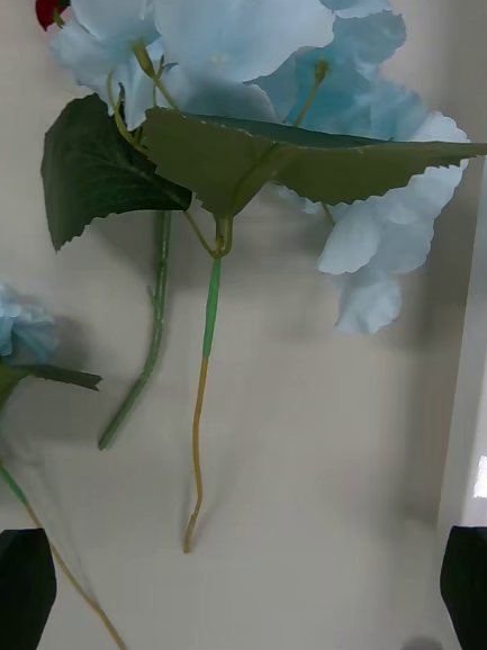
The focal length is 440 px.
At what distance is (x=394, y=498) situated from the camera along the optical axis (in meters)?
0.251

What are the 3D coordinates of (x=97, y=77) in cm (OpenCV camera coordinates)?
(-5.5, -9.4, 16.5)

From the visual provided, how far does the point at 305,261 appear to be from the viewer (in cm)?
22.8

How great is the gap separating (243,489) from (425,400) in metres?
0.118

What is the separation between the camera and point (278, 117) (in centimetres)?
14.1

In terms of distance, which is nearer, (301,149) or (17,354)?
(301,149)

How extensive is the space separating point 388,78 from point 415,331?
0.395ft

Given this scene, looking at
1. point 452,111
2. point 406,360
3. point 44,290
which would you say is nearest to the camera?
point 452,111

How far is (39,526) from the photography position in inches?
12.09

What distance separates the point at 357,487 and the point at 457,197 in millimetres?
164

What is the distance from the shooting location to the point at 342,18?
0.129 metres

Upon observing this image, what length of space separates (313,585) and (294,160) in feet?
0.839

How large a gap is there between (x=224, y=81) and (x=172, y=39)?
0.061 feet

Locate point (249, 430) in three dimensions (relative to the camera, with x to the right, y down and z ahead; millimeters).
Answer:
(3, 61, 258)

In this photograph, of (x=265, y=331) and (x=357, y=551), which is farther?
(x=357, y=551)

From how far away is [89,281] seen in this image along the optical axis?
25.4cm

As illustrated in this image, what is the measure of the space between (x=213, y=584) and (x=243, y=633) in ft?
0.140

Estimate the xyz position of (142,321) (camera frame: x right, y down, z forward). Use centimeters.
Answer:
(-5.8, -0.2, 25.3)

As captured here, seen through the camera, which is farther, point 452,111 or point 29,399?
point 29,399

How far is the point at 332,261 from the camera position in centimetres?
16.6

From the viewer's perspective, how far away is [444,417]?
0.767 feet

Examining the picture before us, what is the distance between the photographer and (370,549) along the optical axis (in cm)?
26.2

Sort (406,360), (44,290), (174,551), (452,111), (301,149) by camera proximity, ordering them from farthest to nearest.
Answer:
1. (174,551)
2. (44,290)
3. (406,360)
4. (452,111)
5. (301,149)
